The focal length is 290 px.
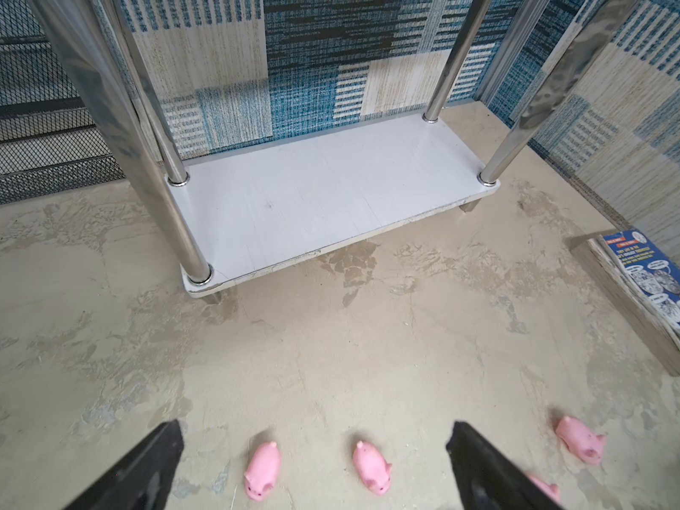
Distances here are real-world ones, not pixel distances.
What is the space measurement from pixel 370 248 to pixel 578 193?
457 mm

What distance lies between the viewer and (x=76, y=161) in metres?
0.422

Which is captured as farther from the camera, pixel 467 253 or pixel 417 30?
pixel 417 30

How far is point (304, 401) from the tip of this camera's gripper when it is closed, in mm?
278

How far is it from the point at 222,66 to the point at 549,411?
0.659m

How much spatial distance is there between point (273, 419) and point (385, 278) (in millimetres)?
235

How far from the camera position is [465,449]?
3.37 inches

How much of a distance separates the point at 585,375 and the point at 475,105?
0.582 m

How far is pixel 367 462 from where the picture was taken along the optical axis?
12.05 inches

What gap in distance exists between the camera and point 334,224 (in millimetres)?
401

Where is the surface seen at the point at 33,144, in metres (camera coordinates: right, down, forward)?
(-0.460, -0.155, 0.383)

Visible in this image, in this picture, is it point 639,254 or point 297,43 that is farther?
point 639,254

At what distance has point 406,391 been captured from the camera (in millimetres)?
370

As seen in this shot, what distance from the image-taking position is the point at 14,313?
33.6 centimetres

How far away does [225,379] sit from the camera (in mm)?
342

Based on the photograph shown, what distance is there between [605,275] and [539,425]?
263 mm

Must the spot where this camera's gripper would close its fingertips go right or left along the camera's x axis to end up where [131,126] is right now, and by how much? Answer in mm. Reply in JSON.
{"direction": "left", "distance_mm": 116}

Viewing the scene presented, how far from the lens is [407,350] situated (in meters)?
0.396

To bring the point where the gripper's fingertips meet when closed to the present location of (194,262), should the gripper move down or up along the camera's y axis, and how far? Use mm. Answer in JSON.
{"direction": "up", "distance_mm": 40}

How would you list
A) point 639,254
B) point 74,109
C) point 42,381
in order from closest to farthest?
point 42,381, point 74,109, point 639,254

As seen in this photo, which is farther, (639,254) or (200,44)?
(639,254)

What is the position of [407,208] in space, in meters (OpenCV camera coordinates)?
(0.098, -0.066, 0.435)

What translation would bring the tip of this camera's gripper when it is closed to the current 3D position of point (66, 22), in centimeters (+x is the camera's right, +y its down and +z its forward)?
(-11.3, -14.6, 1.9)

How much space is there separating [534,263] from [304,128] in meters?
0.493

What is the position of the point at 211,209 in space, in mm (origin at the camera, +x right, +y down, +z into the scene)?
(-180, -60, 381)

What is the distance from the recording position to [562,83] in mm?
359

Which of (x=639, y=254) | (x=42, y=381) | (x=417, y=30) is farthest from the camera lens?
(x=417, y=30)
